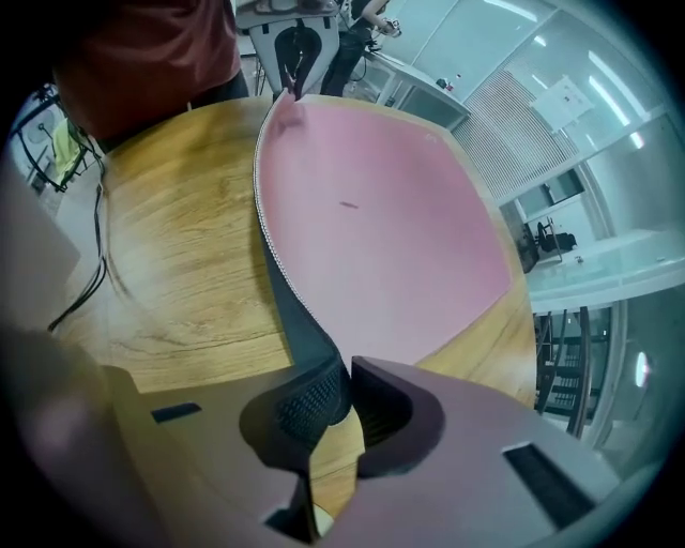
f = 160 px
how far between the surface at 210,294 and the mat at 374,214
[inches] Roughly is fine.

Measured point to point, the surface at 210,294 and the mat at 374,214 are 8 in apart.

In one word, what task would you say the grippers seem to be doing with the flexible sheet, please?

Folding

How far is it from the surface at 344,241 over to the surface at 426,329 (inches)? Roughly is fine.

The estimated distance from the surface at 426,329 to the surface at 344,241 is 6 in.

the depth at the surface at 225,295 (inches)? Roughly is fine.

The z-distance from the camera to the surface at 225,295 is 5 in.

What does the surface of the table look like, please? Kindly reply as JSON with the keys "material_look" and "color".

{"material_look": "wood grain", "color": "light brown"}

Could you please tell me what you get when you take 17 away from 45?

Taking 17 away from 45 leaves 28.

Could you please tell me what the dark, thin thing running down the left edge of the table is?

It is a black cable.

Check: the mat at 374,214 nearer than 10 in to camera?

yes

